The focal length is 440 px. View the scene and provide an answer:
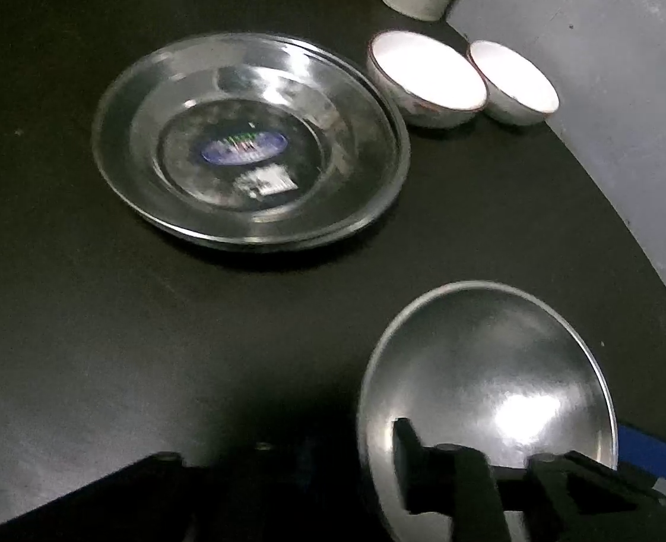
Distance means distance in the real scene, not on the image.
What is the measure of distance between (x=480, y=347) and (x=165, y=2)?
1.168 feet

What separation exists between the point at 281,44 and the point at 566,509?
28.0 cm

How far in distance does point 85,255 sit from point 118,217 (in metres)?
0.026

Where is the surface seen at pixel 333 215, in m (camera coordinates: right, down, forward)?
(0.000, -0.027, 0.211)

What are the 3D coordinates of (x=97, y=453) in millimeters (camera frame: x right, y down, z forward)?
(-100, 73, 155)

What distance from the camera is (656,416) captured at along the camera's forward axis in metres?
0.243

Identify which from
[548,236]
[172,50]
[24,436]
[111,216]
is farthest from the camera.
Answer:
[548,236]

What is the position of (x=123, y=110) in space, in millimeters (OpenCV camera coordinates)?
(-110, -87, 204)

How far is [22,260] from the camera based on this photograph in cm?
18.2

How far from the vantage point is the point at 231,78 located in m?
0.250

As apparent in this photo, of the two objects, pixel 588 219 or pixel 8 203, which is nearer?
pixel 8 203

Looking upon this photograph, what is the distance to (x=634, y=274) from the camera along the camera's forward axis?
0.303 metres

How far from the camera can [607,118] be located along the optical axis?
12.43 inches

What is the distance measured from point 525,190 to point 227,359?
24.1cm

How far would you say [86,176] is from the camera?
21.3 cm

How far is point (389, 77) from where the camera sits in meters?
0.262

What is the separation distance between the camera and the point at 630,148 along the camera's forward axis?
1.010ft

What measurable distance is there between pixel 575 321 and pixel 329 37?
0.937 feet

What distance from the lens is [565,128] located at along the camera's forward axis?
356mm

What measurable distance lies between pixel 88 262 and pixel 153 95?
0.326 ft

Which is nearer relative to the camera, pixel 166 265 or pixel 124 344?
pixel 124 344

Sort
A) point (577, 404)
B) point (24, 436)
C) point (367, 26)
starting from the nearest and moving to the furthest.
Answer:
point (24, 436) < point (577, 404) < point (367, 26)
